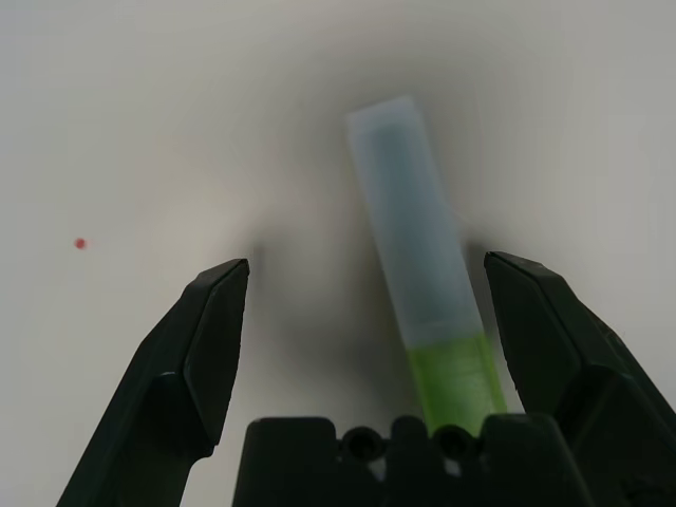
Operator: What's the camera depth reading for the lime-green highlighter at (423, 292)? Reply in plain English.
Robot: The camera is 131 mm from the lime-green highlighter at (423, 292).
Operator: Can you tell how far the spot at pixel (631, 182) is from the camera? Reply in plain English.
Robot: Estimated at 125 mm.
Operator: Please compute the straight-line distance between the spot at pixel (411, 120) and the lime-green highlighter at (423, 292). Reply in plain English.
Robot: That's roughly 54 mm.
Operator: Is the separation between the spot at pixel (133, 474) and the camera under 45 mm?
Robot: No.
